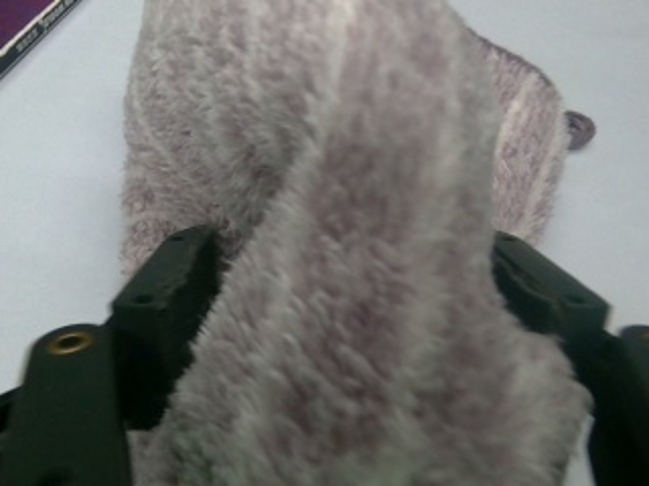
<question>Along the viewing direction, how far away is the point at column 370, row 327? (Unit: inches) Reply in plain English.</question>
<answer>From where the picture was taken, the point at column 370, row 327 is about 2.4 in away.</answer>
<question>Depth estimate for the point at column 299, row 347, please. (Unit: inches) Reply in plain English.</question>
<answer>The distance between the lens and the point at column 299, row 347 is 2.4 in.</answer>
<question>Determine whether the point at column 589, row 116 or the point at column 534, row 256 is closer to the camera. Reply in plain English.</question>
<answer>Between the point at column 589, row 116 and the point at column 534, row 256, the one closer to the camera is the point at column 534, row 256.</answer>
<question>From the camera's point of view, is the point at column 220, row 189 or the point at column 232, row 375 farther away? Reply in plain English.</question>
<answer>Looking at the point at column 232, row 375 and the point at column 220, row 189, the one further back is the point at column 220, row 189.</answer>
<question>In the actual world, the point at column 370, row 327 is how far from the point at column 589, row 116? (Unit: inches) Reply in plain English.</question>
<answer>A straight line from the point at column 370, row 327 to the point at column 589, row 116 would be 6.3 in long.</answer>
